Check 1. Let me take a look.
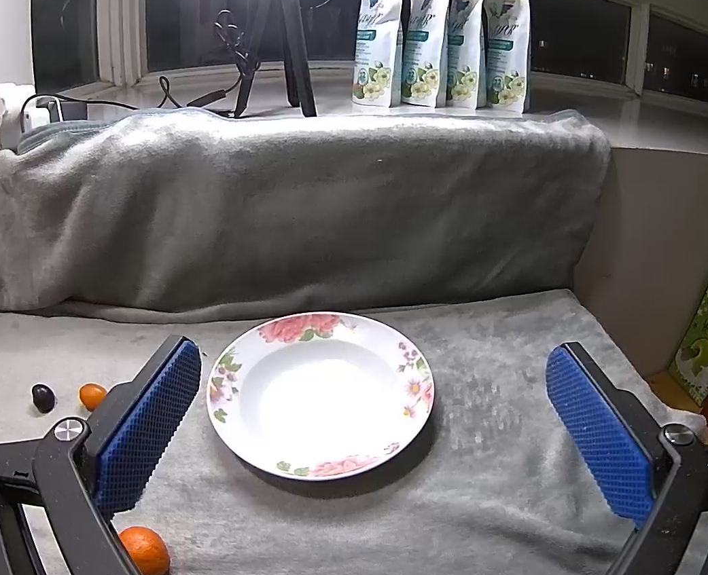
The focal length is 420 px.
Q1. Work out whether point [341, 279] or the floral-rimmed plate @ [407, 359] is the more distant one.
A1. Between point [341, 279] and the floral-rimmed plate @ [407, 359], the more distant from the lens is point [341, 279].

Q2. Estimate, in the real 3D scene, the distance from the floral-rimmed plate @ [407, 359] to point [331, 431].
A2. Taking depth into account, the floral-rimmed plate @ [407, 359] and point [331, 431] are 9.2 cm apart.

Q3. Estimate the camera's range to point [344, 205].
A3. Point [344, 205] has a depth from the camera of 39.6 cm.

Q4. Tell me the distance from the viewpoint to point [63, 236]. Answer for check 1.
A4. The range from the camera to point [63, 236] is 36.6 cm.

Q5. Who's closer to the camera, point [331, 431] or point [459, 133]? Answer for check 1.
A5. When point [331, 431] and point [459, 133] are compared by distance to the camera, the closer is point [331, 431].

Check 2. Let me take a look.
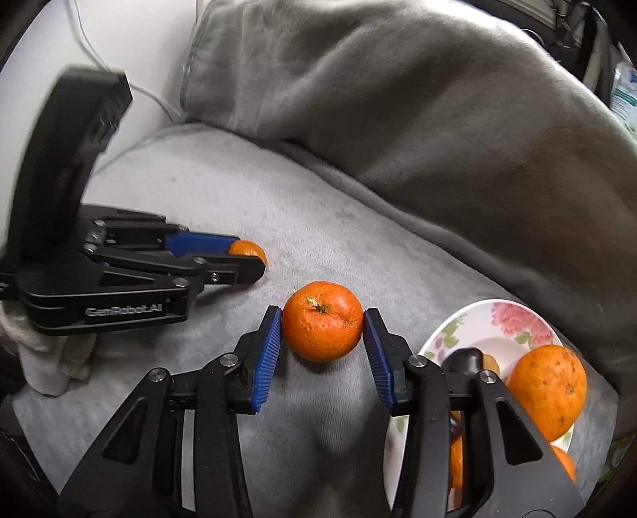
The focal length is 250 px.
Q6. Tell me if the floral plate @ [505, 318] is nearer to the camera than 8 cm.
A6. nope

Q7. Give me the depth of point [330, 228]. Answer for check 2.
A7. Point [330, 228] lies at roughly 20.6 cm from the camera.

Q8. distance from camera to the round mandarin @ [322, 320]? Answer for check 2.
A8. The depth of the round mandarin @ [322, 320] is 10.7 cm.

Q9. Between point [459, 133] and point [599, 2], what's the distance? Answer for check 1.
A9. The Euclidean distance from point [459, 133] to point [599, 2] measures 115.8 cm.

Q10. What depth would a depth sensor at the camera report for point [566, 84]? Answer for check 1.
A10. Looking through the camera, point [566, 84] is about 107.0 cm away.

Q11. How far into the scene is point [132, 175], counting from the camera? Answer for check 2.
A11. Seen from the camera, point [132, 175] lies at a depth of 23.4 cm.

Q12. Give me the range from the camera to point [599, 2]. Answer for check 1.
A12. The distance from the camera to point [599, 2] comes out to 93.7 cm.

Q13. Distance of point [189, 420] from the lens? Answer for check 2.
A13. Point [189, 420] lies at roughly 10.4 cm from the camera.

